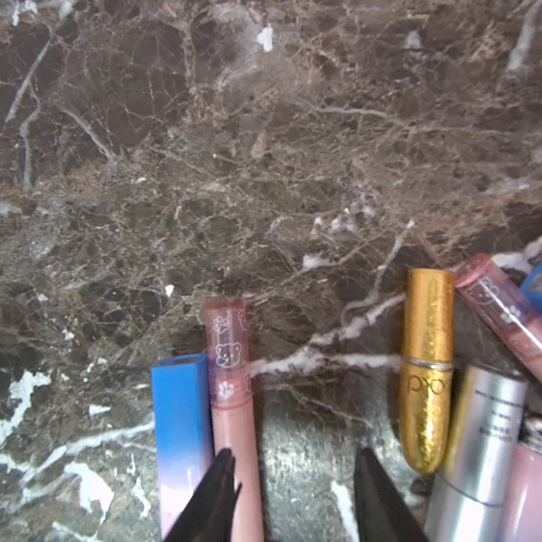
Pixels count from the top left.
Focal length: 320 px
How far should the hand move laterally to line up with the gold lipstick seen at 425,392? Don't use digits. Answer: Five centimetres right
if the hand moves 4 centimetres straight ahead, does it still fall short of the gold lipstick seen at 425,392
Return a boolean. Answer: False
